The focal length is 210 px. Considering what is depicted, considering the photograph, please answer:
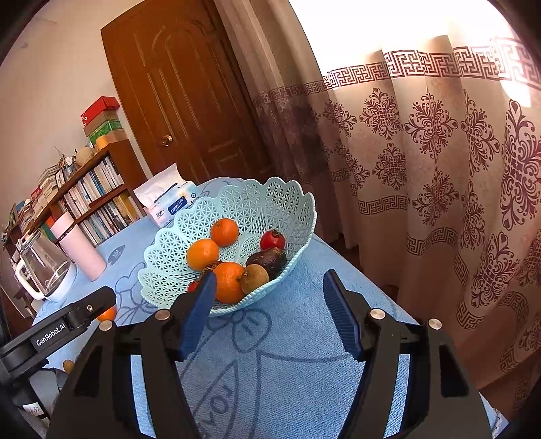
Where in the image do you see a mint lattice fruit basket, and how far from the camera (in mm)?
(271, 199), 285 mm

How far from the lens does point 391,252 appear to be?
669 mm

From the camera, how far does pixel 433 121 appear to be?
25.2cm

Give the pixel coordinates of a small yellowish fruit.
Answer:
(69, 365)

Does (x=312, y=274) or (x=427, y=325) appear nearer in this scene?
(x=427, y=325)

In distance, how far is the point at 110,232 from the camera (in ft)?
3.85

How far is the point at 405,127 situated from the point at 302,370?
399 millimetres

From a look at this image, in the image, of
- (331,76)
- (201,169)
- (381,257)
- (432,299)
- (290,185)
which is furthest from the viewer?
(201,169)

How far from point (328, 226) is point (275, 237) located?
0.89 m

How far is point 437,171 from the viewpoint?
0.31 meters

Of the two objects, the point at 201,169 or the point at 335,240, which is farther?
the point at 201,169

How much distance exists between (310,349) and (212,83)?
4.424 feet

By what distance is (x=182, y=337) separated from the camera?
0.213ft

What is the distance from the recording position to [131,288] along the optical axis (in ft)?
0.89

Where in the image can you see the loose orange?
(107, 314)

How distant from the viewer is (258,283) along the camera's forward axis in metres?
0.17

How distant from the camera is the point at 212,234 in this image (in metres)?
0.27

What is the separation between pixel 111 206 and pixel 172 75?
0.93m

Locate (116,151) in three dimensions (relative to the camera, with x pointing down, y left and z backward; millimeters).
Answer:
(-409, 882, -922)

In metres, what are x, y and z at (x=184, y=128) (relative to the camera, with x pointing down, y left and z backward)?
(-0.578, 0.522, -1.132)
